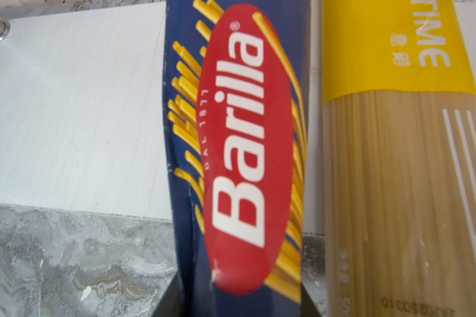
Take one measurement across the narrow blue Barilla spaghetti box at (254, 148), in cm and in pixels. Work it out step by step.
True size: about 4.8 cm
Opposite edges: (165, 147), (306, 149)
Apparent size = sqrt((306 - 165)^2 + (149 - 147)^2) = 141 px
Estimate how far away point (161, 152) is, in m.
0.182
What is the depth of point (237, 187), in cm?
6.7
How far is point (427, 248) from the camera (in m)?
0.105
